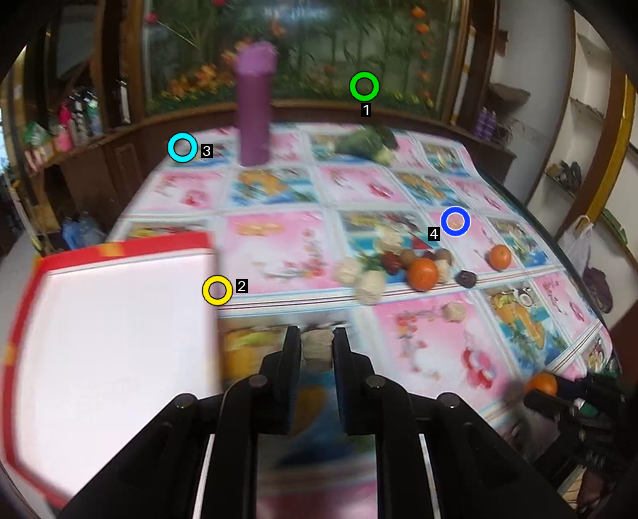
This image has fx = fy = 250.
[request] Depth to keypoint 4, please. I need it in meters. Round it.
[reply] ~0.34 metres.
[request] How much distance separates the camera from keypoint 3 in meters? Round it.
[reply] ~0.45 metres.
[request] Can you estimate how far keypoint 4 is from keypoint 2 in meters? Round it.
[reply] ~0.35 metres.
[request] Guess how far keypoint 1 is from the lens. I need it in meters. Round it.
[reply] ~1.06 metres.
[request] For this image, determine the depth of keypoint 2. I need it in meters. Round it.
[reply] ~0.22 metres.
